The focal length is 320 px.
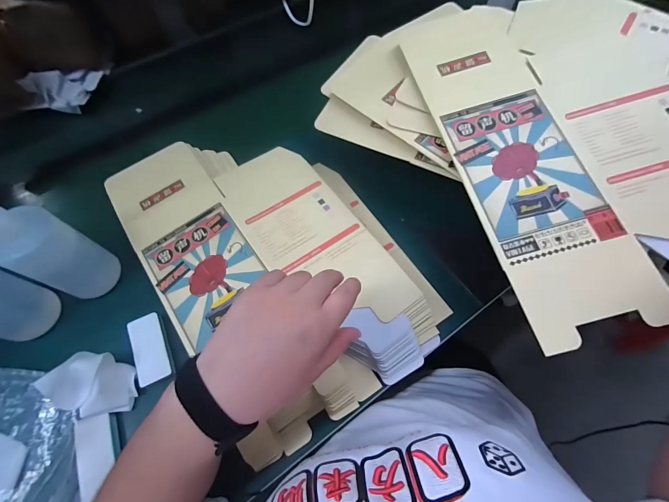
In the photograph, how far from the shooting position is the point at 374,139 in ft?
1.546

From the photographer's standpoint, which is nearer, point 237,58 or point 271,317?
point 271,317

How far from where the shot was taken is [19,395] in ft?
1.314

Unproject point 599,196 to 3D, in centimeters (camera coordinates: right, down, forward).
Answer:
(30.2, -6.2, 36.3)

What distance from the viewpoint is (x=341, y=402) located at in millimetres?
388

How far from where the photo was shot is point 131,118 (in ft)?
2.099

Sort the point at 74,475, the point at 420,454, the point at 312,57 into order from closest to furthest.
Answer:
the point at 420,454 → the point at 74,475 → the point at 312,57

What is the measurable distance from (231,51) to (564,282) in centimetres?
86.3

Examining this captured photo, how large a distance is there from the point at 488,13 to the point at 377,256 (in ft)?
1.363

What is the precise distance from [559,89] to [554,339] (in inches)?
12.52

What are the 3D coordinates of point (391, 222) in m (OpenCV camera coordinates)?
(0.096, -0.048, 0.534)

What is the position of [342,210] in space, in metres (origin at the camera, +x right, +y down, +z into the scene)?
(0.012, -0.061, 0.481)

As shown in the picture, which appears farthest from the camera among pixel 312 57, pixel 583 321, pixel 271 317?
pixel 312 57

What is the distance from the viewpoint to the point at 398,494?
0.249 metres

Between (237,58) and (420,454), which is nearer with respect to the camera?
(420,454)

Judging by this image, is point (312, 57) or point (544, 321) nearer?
point (544, 321)

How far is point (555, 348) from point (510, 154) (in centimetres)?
22.8

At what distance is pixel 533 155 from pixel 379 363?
12.59 inches

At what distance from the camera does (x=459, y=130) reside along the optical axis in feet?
1.349

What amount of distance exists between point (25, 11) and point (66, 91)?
0.127m

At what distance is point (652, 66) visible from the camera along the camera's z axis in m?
0.413

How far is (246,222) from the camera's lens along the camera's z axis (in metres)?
0.459

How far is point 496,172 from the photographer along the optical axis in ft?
1.269
